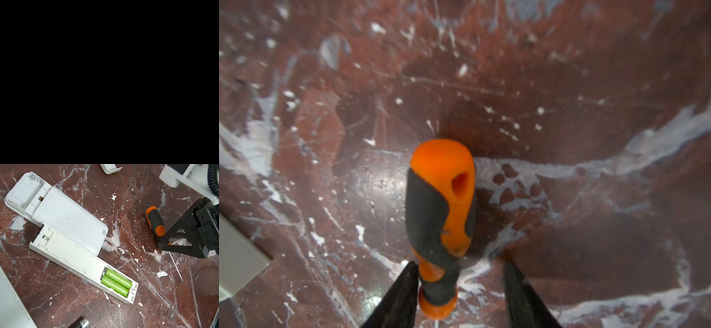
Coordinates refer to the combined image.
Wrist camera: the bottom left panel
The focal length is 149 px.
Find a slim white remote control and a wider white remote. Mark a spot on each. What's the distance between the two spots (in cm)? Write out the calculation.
Slim white remote control: at (76, 257), depth ≈ 18.6 cm
Wider white remote: at (66, 218), depth ≈ 19.6 cm
Difference in the image plane ≈ 5.0 cm
Depth difference = 19.6 - 18.6 = 1.0 cm
Distance = √(difference in the image plane² + depth difference²) = √(5.0² + 1.0²) = 5.1 cm
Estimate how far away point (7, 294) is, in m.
0.16
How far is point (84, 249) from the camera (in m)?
0.19
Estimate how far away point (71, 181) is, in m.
0.23
